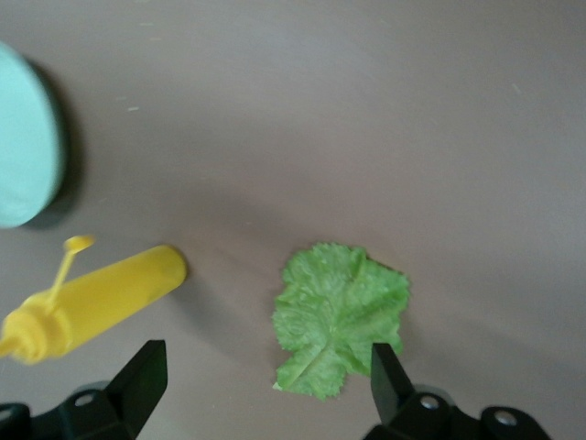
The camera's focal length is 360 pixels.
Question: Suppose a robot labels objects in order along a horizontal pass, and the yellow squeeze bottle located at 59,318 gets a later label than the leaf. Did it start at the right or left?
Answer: Right

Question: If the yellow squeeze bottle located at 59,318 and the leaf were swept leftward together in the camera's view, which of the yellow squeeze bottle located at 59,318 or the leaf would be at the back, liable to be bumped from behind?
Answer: The leaf

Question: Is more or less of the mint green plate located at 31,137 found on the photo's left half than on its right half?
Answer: More

